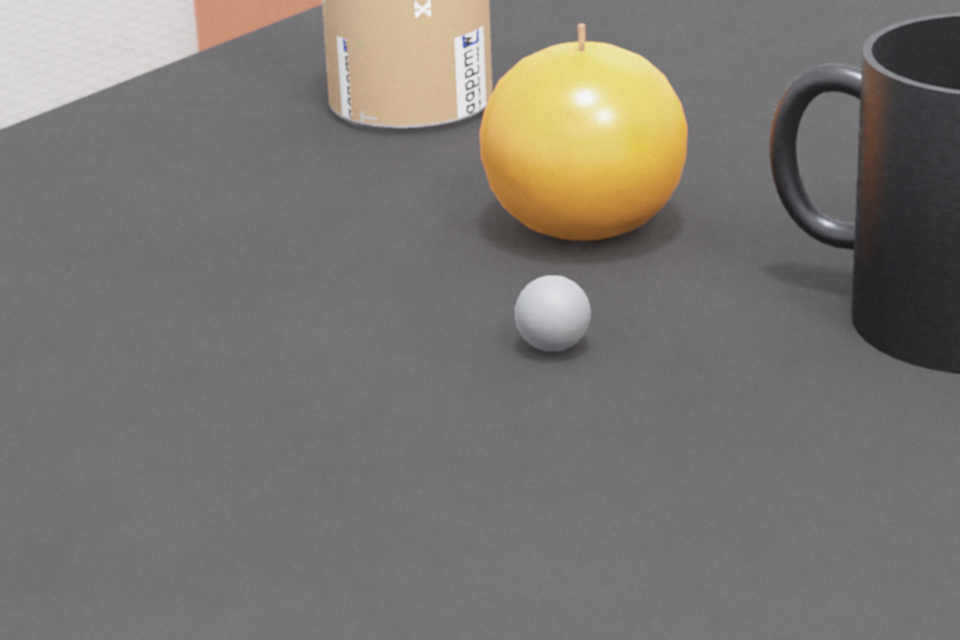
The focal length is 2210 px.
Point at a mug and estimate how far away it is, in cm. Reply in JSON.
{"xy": [893, 186], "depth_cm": 73.9}
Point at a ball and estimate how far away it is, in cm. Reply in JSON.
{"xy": [552, 313], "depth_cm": 76.1}
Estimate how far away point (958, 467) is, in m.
0.694
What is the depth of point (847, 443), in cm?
71.0
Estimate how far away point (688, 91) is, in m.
1.012
